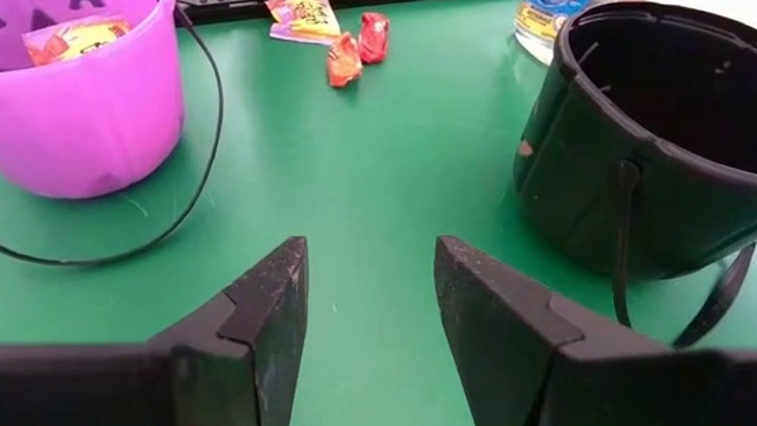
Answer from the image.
[request] The purple bucket @ column 71, row 123 is fixed in place. Closer to the camera or farther from it: which way does the yellow candy packet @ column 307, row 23 have to go to reach it?
[reply] closer
[request] The yellow candy packet doesn't move, so does the black bucket @ column 640, row 161 have to travel farther from the camera or closer to the camera to get to it?
[reply] farther
[request] In the photo, do the fingertips sit to the right or to the left of the purple bucket @ column 71, row 123?
[reply] right
[request] With the yellow candy packet as the goal, is the required motion of the purple bucket @ column 71, row 123 to the left or to the right in the image?
[reply] right
[request] Given that the black bucket @ column 640, row 161 won't move, must the purple bucket @ column 71, row 123 go left or right to reach it?
[reply] right
[request] The black bucket @ column 640, row 161 remains still. In the picture, must the yellow candy packet travel down or up to get to it?
[reply] down
